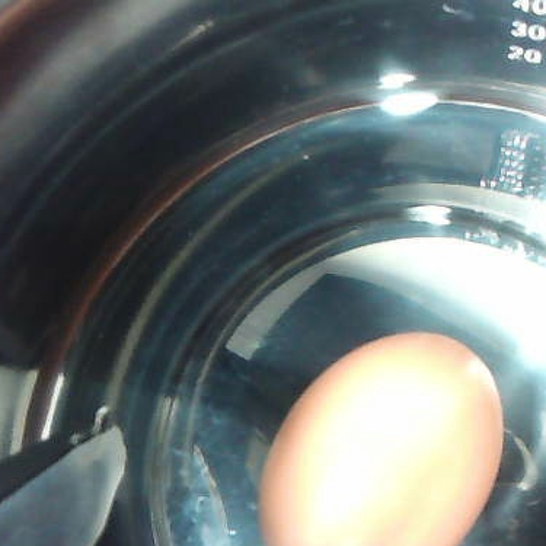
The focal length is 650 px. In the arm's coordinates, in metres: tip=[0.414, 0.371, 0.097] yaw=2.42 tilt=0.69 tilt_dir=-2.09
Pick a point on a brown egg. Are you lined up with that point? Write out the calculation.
Brown egg: pixel (382, 469)
Where the gripper would land, going straight down: (348, 427)
Gap right in the image ≈ 0.008 m
Gap up in the image ≈ -0.009 m
Image right, in the arm's axes = (cos(yaw), sin(yaw)) = (cos(2.42), sin(2.42)) = (-0.751, 0.661)
Image up, in the arm's axes = (-sin(yaw), cos(yaw)) = (-0.661, -0.751)
Move = gap right × image right + gap up × image up = 0.008 × (-0.751, 0.661) + (-0.009) × (-0.661, -0.751) = (0.000, 0.012) m
Target = tip + move = (0.414, 0.371) + (0.000, 0.012) = (0.414, 0.383) m
Distance to move = √(0.000² + 0.012²) = 0.012 m
Lined up (within 0.02 m)? 0.012 < 0.02, so yes
